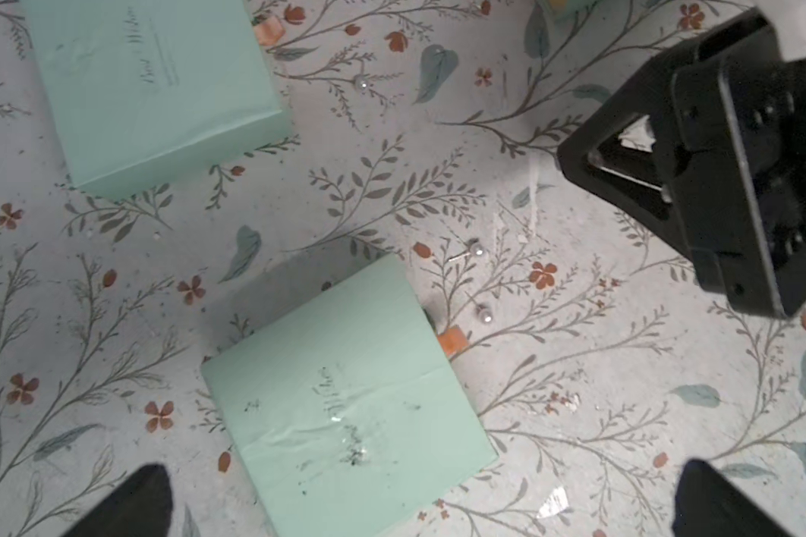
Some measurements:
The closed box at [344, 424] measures 9.0 centimetres across.
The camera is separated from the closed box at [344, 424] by 20.7 centimetres.
